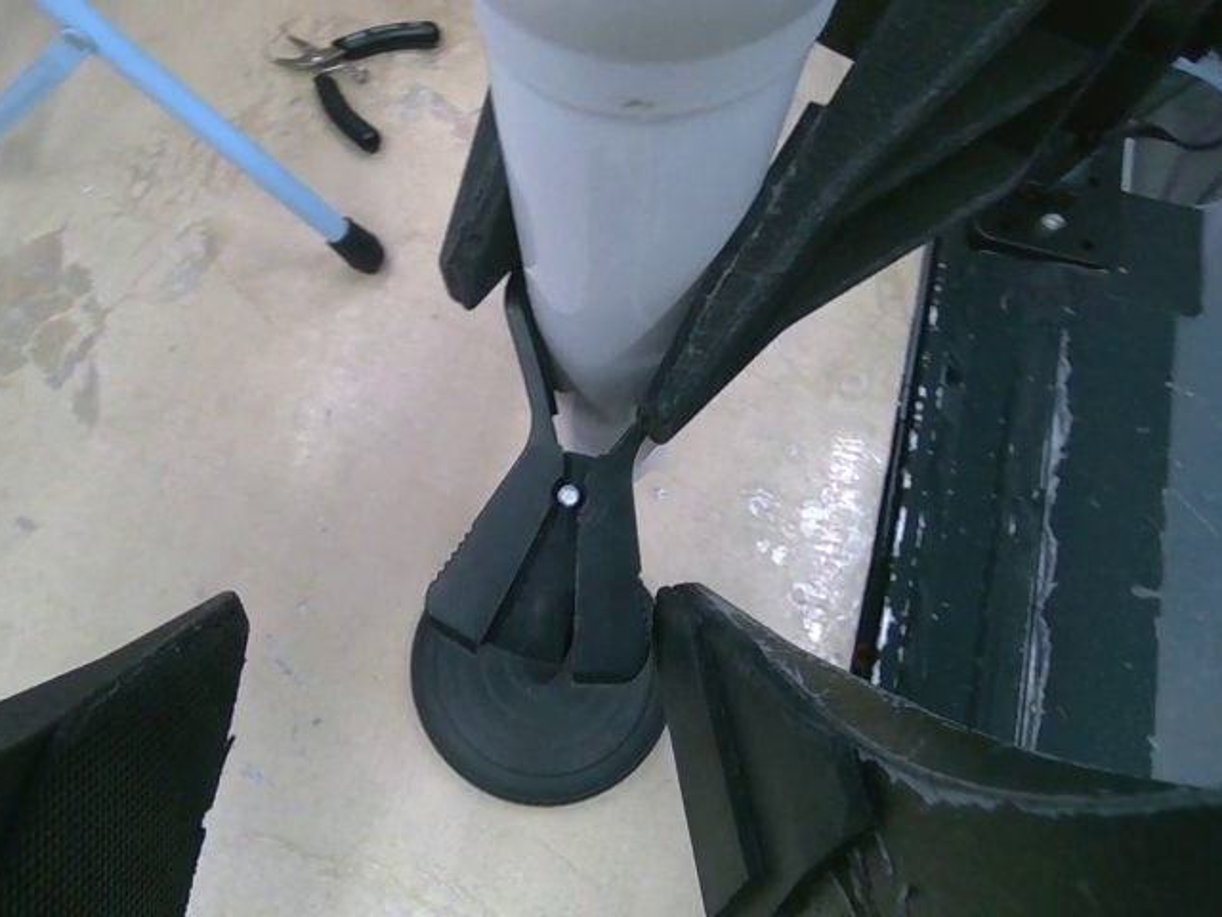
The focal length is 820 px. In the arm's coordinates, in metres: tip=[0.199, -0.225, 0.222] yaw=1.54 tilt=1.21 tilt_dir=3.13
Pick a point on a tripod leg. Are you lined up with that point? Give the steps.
Tripod leg: pixel (209, 134)
Spot straight below the gripper: (461, 605)
Error right in the picture: about -0.121 m
Error up in the picture: about 0.222 m
Picture right, in the arm's axes = (cos(yaw), sin(yaw)) = (cos(1.54), sin(1.54)) = (0.031, 1.000)
Picture up, in the arm's axes = (-sin(yaw), cos(yaw)) = (-1.000, 0.031)
Move = error right * picture right + error up * picture up = -0.121 * (0.031, 1.000) + 0.222 * (-1.000, 0.031) = (-0.226, -0.114) m
Target = tip + move = (0.199, -0.225) + (-0.226, -0.114) = (-0.027, -0.339) m
Length of the move = sqrt((-0.226)^2 + (-0.114)^2) = 0.253 m
Lined up (within 0.02 m)? 0.253 >= 0.02, so no
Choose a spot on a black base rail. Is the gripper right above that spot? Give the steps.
Black base rail: pixel (1020, 480)
Spot straight below the gripper: (461, 605)
Error right in the picture: about 0.234 m
Error up in the picture: about 0.100 m
Picture right, in the arm's axes = (cos(yaw), sin(yaw)) = (cos(1.54), sin(1.54)) = (0.031, 1.000)
Picture up, in the arm's axes = (-sin(yaw), cos(yaw)) = (-1.000, 0.031)
Move = error right * picture right + error up * picture up = 0.234 * (0.031, 1.000) + 0.100 * (-1.000, 0.031) = (-0.093, 0.237) m
Target = tip + move = (0.199, -0.225) + (-0.093, 0.237) = (0.106, 0.012) m
Length of the move = sqrt((-0.093)^2 + 0.237^2) = 0.255 m
Lined up (within 0.02 m)? 0.255 >= 0.02, so no
